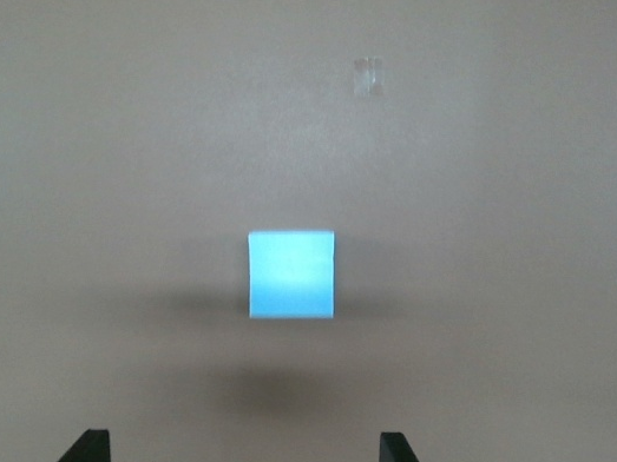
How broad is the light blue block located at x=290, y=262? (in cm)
6.1
